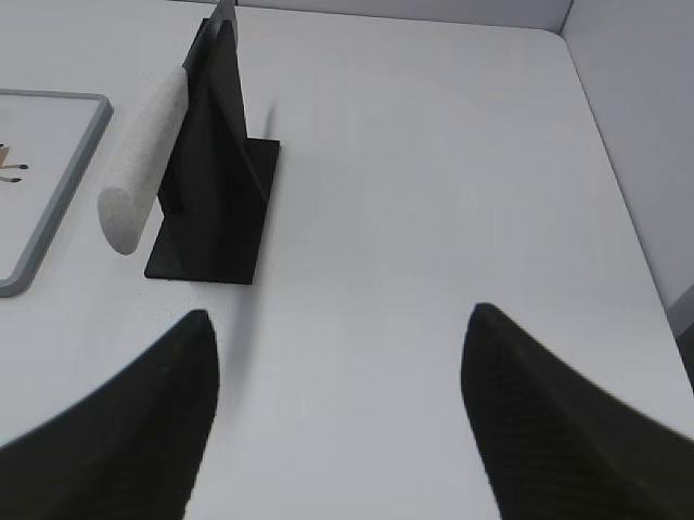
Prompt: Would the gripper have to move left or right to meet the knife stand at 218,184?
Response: left

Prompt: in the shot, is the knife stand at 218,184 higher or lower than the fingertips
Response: higher

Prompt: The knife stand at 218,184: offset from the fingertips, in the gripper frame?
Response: left by 8.8cm; down by 5.2cm; forward by 27.8cm

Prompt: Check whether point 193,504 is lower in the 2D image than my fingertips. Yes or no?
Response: yes

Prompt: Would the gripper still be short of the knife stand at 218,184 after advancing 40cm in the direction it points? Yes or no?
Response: no

